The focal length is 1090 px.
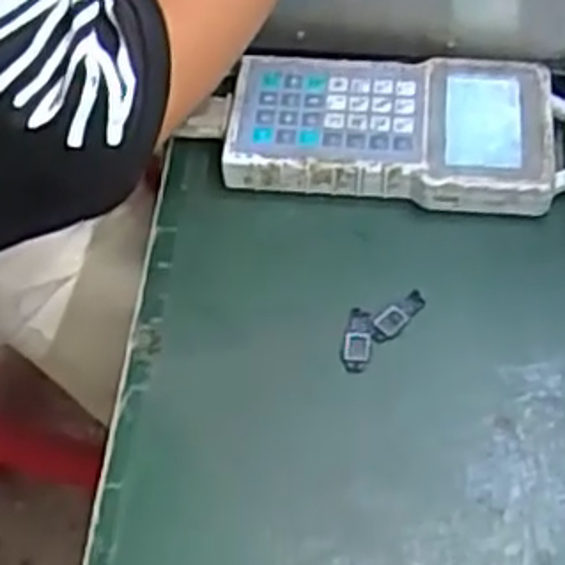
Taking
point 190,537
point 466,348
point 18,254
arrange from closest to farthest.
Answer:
point 190,537
point 466,348
point 18,254

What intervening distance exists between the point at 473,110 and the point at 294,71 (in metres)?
0.118

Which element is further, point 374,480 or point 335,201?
point 335,201

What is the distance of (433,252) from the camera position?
0.653 m

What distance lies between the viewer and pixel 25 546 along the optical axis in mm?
1297

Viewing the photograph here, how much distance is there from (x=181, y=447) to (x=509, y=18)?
1.141ft

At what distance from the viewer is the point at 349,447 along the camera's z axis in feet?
1.932

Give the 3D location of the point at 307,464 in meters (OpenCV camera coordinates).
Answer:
(0.014, 0.098, 0.586)

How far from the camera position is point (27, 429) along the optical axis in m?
1.261

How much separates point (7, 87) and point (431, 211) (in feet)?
0.853

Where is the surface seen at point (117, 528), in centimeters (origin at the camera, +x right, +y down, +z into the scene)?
(-8.4, 12.6, 56.5)

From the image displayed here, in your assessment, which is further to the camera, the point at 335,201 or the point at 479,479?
the point at 335,201

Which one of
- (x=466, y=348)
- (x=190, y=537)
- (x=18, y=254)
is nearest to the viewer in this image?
(x=190, y=537)

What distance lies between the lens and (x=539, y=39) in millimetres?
708

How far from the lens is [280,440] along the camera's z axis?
59.5 centimetres

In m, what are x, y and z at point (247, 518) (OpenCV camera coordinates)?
(-0.018, 0.122, 0.568)

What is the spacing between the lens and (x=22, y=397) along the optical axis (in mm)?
1337

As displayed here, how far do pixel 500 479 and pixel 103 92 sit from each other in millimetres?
296

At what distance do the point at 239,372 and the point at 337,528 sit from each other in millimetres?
105

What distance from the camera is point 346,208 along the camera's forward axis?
673 mm

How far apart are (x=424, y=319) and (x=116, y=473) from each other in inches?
7.63

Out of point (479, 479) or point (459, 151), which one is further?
point (459, 151)

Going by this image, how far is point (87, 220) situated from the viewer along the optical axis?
859 millimetres
